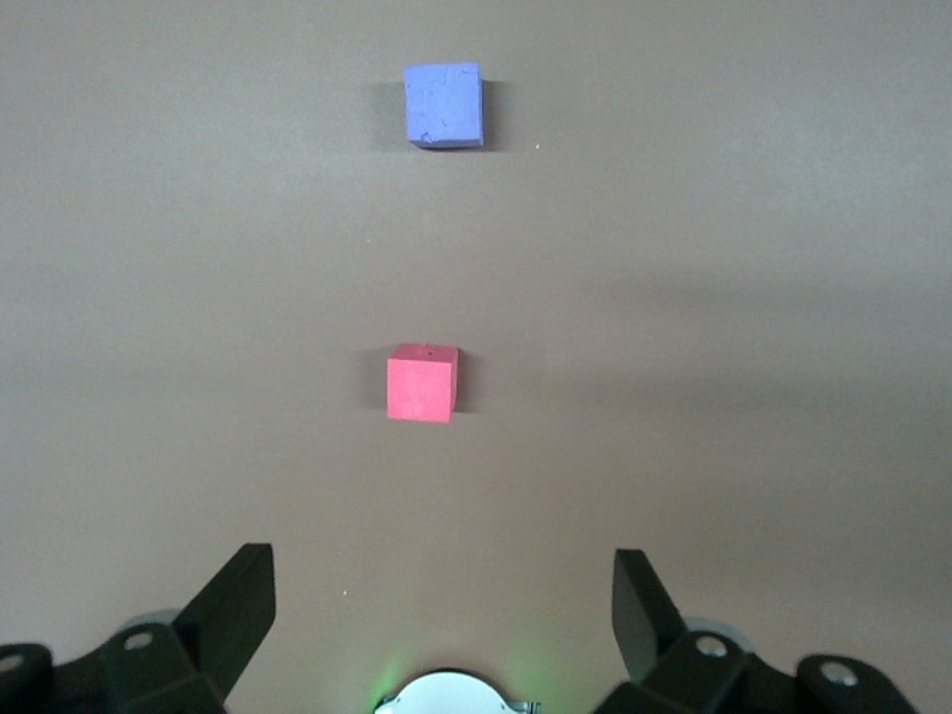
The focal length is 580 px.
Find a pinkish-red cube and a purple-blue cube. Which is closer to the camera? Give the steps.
Pinkish-red cube: pixel (421, 371), depth ≈ 53.4 cm
Purple-blue cube: pixel (444, 92), depth ≈ 47.1 cm
Compare the depths: 47.1 < 53.4
Closer to the camera: purple-blue cube
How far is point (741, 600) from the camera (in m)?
0.647
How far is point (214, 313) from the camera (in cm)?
59.0
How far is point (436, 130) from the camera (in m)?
0.477
